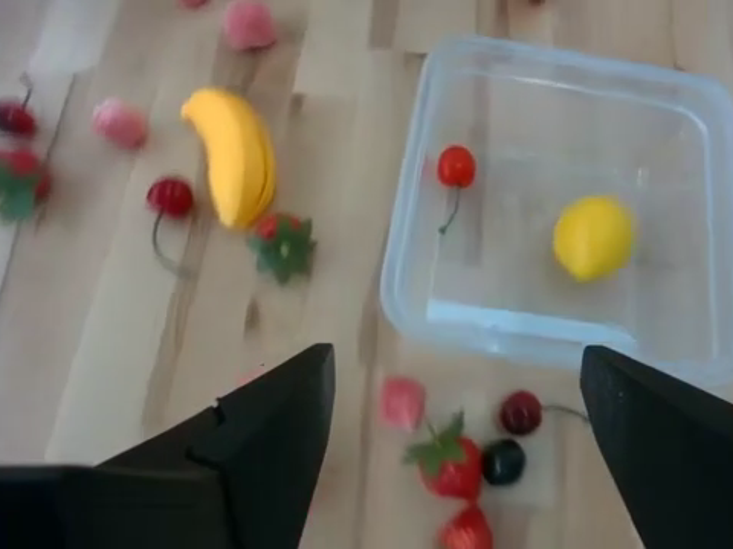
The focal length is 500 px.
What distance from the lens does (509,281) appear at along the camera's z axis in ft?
0.94

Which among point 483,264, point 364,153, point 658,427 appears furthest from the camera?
point 364,153

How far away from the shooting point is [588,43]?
341mm

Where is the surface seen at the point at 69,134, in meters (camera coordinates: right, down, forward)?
(-0.186, -0.088, 0.330)

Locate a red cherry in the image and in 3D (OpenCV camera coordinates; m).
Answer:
[454, 165], at (0.052, -0.064, 0.287)

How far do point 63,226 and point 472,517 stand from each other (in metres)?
0.28

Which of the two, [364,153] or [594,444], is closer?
[594,444]

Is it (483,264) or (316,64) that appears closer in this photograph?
(483,264)

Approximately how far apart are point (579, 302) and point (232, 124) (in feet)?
0.74

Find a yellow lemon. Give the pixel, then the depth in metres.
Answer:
(596, 237), 0.256 metres

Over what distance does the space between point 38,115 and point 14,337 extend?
0.14 meters

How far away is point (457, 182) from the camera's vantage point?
29.1 cm

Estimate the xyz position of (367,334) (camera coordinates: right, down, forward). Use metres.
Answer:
(0.001, 0.034, 0.281)

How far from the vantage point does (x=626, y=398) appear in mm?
83

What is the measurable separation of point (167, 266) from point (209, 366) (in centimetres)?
6.6

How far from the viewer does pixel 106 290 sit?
0.971 ft

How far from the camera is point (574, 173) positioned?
12.11 inches

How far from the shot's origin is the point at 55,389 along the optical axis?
0.916ft

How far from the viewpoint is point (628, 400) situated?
8.3 cm
